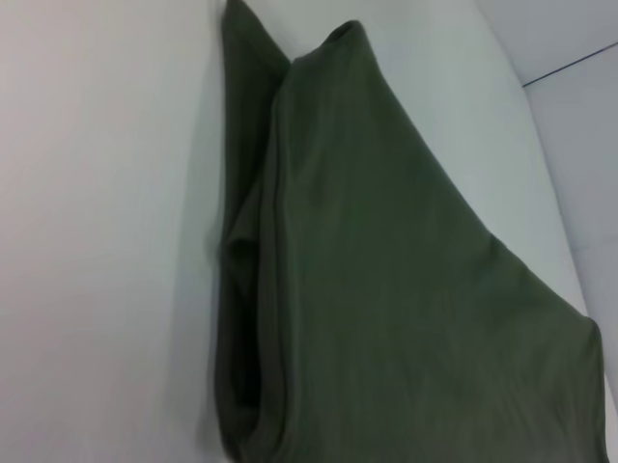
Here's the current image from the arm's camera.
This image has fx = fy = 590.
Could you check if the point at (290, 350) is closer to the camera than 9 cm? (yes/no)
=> No
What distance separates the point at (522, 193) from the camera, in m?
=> Roughly 0.816 m
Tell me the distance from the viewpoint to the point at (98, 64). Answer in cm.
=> Roughly 20.4 cm
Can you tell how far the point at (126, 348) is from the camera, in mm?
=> Roughly 171 mm
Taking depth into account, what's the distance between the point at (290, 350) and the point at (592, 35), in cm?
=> Roughly 116.1 cm
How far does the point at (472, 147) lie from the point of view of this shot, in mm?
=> Roughly 651 mm
